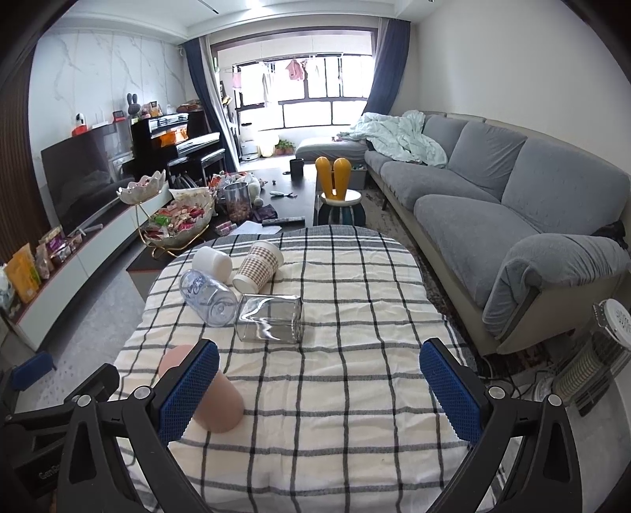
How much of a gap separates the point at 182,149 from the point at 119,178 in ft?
2.626

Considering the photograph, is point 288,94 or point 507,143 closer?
point 507,143

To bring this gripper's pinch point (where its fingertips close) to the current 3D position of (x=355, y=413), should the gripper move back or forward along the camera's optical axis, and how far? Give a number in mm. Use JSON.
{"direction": "forward", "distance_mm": 131}

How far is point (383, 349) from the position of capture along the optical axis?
334 millimetres

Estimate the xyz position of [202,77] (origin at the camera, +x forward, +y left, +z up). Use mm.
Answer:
(2279, 1634, 2712)

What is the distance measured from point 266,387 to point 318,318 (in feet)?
0.474

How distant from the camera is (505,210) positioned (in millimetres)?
970

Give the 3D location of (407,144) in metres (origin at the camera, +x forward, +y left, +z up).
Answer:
(1.817, -0.776, 1.115)

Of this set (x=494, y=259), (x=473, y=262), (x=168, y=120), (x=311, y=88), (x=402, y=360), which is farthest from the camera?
(x=311, y=88)

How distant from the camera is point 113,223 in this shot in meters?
1.321

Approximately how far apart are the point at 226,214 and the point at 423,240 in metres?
0.928

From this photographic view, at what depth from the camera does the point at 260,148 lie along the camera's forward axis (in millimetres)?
4336

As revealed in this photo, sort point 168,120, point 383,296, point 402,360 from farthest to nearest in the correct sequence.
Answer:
point 168,120, point 383,296, point 402,360

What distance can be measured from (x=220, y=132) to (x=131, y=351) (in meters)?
3.449

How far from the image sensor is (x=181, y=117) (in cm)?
226.6

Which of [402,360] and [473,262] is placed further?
[473,262]

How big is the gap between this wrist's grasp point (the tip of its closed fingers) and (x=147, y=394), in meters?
0.092

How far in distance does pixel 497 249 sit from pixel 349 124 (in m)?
4.507

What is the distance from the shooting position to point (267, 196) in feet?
3.771

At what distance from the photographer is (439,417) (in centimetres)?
23.9

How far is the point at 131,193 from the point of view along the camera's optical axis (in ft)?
1.872

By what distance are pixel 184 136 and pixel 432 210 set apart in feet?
8.318

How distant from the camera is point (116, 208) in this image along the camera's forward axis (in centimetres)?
148.5

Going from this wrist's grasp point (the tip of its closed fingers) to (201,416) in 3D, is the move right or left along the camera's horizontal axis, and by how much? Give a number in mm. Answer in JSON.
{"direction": "left", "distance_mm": 129}

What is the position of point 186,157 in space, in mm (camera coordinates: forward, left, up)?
(2146, 1437, 1239)

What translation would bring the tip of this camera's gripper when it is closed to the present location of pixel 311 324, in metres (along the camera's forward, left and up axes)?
(0.255, 0.014, -0.047)

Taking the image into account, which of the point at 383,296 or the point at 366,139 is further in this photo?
the point at 366,139
